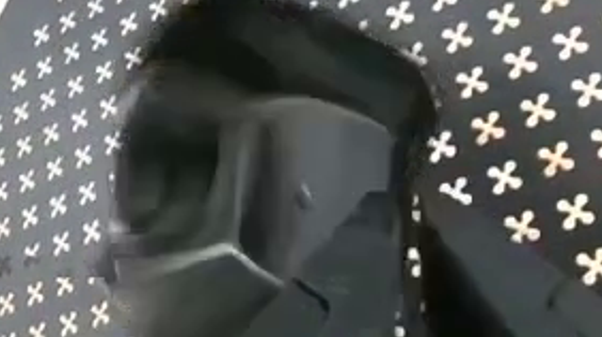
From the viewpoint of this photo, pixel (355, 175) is 16.2cm away.
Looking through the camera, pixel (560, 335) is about 6.2cm away.
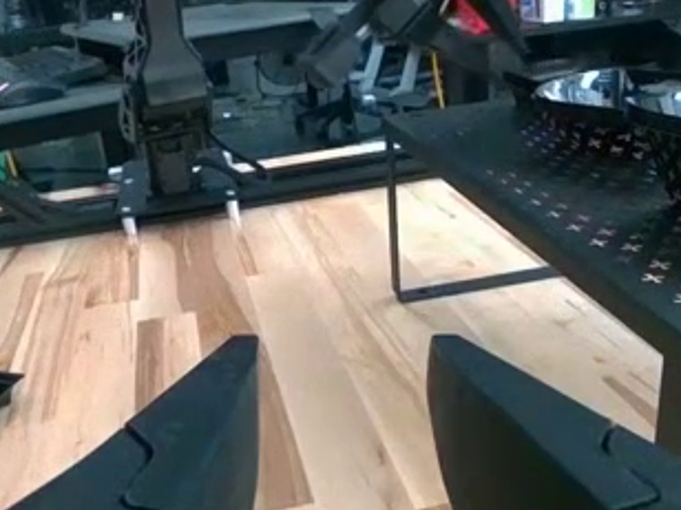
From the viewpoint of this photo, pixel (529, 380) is 8.9cm away.
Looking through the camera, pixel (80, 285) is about 60.5cm away.
